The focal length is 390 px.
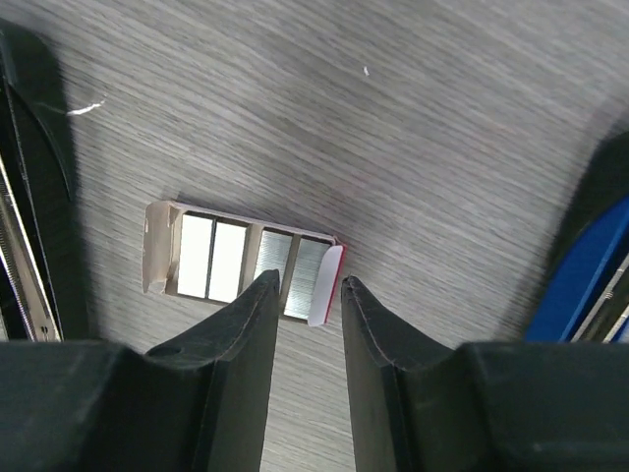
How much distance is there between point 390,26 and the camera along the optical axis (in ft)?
0.44

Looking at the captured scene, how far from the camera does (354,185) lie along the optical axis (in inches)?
6.03

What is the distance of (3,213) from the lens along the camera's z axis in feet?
0.44

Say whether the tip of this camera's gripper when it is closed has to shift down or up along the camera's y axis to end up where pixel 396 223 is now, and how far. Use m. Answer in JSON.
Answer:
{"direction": "up", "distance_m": 0.023}

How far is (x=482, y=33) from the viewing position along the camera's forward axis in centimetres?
13.3

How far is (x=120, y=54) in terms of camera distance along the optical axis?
14.0cm

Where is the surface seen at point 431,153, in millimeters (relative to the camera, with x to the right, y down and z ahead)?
(45, -31, 148)

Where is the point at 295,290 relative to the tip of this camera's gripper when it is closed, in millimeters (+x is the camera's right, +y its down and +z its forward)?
(-6, 5, 12)

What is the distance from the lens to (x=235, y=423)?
7.2 centimetres

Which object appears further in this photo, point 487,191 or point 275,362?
point 275,362

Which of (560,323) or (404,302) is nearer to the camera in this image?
(560,323)

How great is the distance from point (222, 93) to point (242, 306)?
0.08 meters

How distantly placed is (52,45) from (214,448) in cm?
15.2

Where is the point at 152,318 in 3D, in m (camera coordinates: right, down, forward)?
(-0.076, 0.038, 0.178)

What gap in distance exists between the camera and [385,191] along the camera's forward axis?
15.3 centimetres

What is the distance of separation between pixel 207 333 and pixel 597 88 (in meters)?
0.15

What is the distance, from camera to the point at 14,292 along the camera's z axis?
148 mm

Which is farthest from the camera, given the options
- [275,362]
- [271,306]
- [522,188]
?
[275,362]

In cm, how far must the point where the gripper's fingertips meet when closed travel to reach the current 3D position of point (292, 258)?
1.3

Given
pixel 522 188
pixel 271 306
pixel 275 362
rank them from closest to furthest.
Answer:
pixel 271 306 < pixel 522 188 < pixel 275 362

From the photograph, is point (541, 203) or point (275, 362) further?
point (275, 362)

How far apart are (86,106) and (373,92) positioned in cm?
11.0

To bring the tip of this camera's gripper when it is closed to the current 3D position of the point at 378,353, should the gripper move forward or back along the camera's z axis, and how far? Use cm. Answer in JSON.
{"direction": "back", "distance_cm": 7.6}

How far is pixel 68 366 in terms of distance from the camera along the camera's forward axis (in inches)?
1.28

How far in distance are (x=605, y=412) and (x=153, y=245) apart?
0.15 m

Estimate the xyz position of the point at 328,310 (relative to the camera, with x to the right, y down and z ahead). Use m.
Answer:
(0.005, 0.032, 0.164)

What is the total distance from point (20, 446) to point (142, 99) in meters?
0.14
